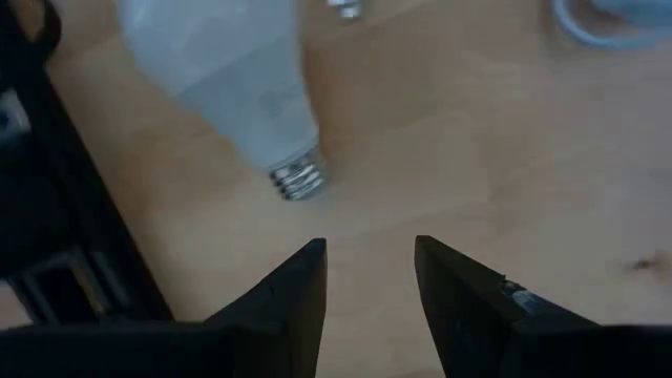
<question>What's the camera depth reading for the lightbulb at (236,79)? In inches, please. Leave out the unit.</question>
<answer>4.7</answer>
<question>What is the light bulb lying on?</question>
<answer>A light wooden surface</answer>
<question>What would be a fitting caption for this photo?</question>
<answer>A robot gripper hovers over a white light bulb on a wooden surface.</answer>
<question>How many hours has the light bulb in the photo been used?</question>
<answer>Can't tell from the photo</answer>
<question>Follow the gripper's pointing line: does it get within 2 inches of the lightbulb at (236,79)? Write 1 for yes and 0 for no.</question>
<answer>0</answer>
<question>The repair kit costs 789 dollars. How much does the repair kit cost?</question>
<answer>The repair kit costs 789 dollars.</answer>
